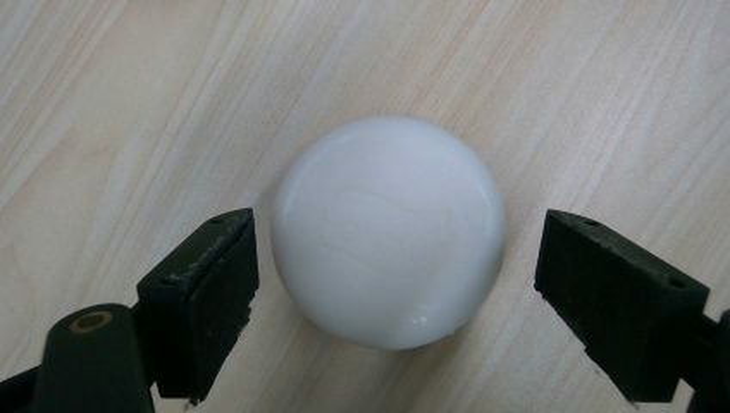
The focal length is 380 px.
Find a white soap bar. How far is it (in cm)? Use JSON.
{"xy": [389, 233], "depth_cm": 9.6}
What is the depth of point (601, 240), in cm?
7.7
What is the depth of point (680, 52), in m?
0.128
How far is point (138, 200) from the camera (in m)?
0.137
